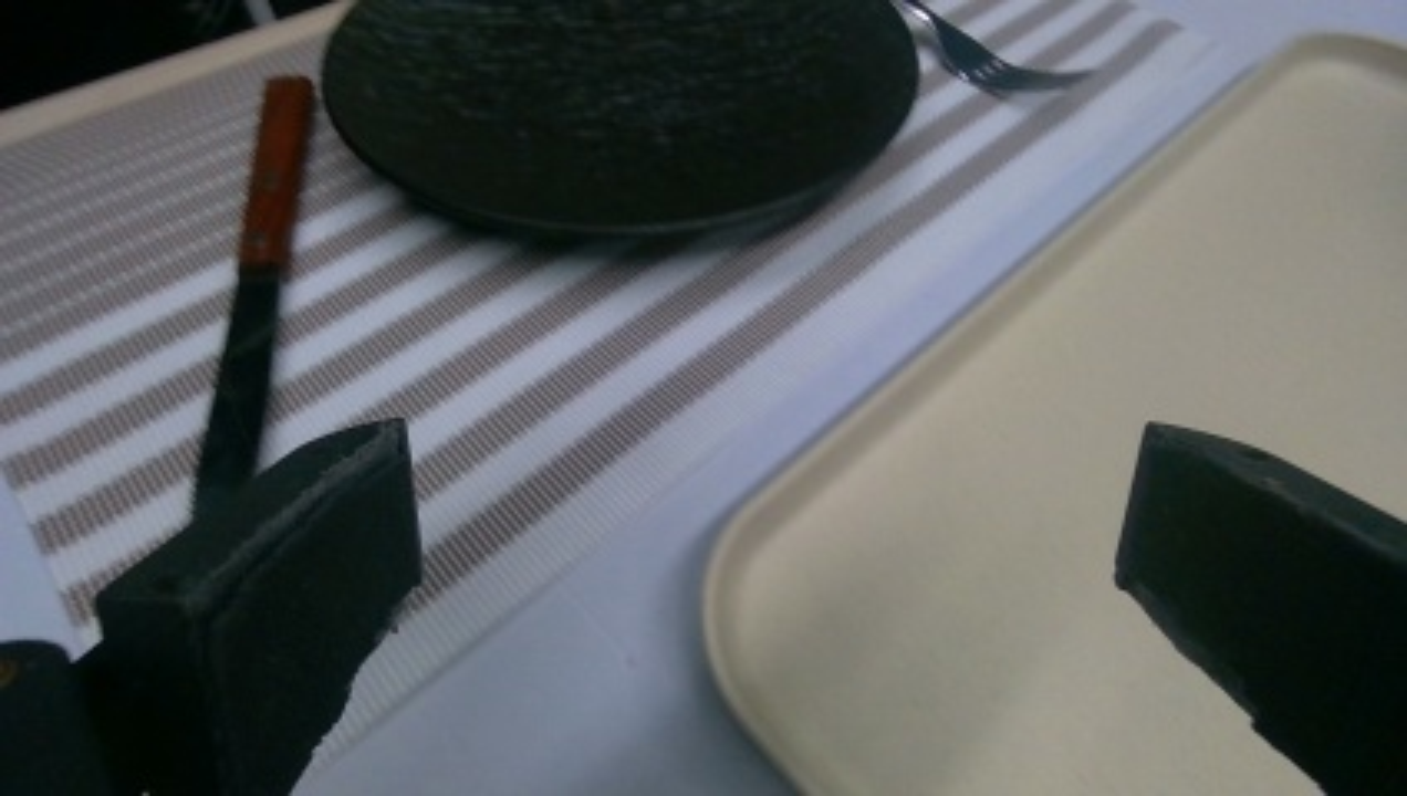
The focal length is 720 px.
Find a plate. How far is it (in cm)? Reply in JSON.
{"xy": [615, 101], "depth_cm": 26.0}
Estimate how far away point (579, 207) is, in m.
0.21
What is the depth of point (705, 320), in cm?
21.2
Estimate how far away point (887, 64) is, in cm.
25.8
